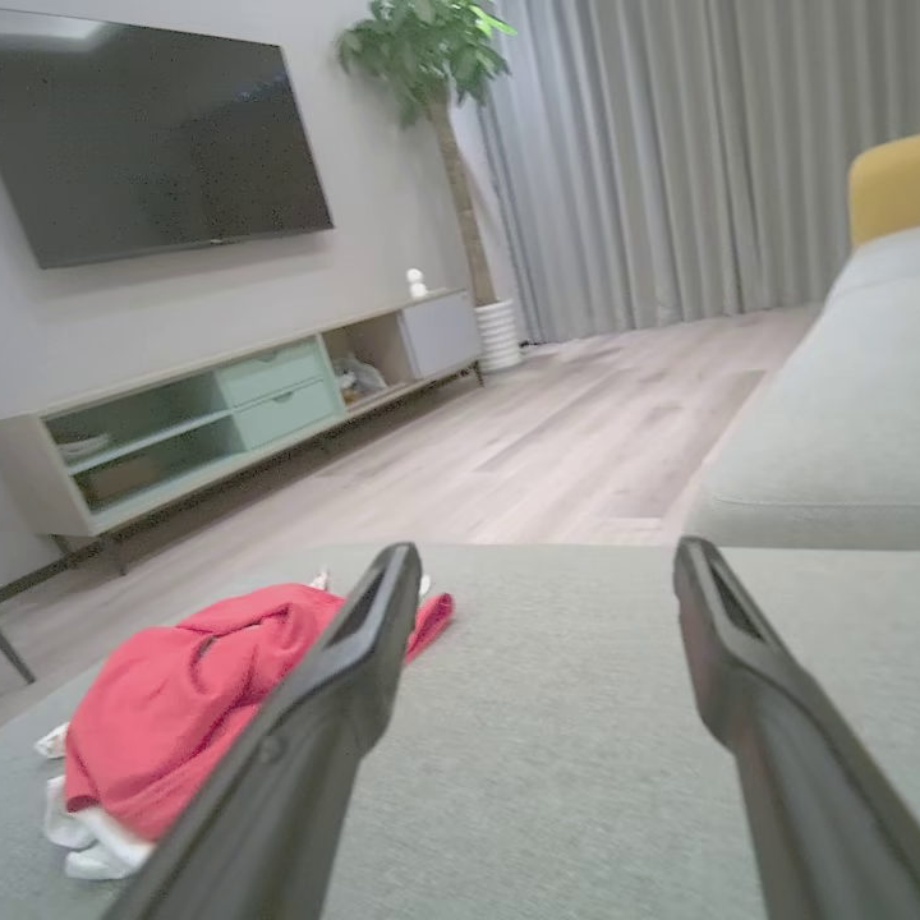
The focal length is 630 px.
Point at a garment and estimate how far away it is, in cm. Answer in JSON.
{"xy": [194, 717], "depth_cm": 31.5}
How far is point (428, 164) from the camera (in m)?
3.309
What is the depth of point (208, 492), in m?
2.473
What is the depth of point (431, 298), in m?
2.826
